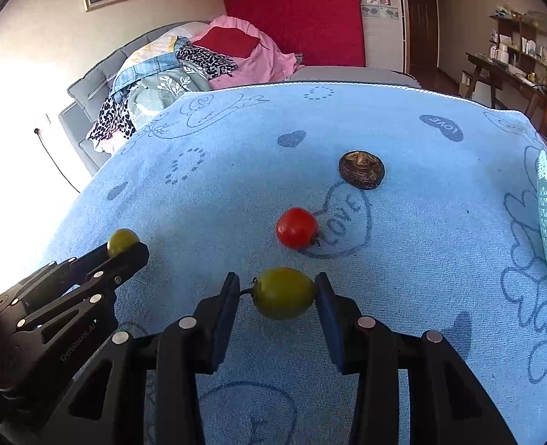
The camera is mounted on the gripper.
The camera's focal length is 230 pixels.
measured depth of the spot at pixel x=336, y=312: 8.3cm
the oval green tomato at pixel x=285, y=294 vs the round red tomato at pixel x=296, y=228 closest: The oval green tomato
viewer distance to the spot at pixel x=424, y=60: 314.5cm
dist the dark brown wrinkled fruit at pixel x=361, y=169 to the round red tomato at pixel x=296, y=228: 8.0cm
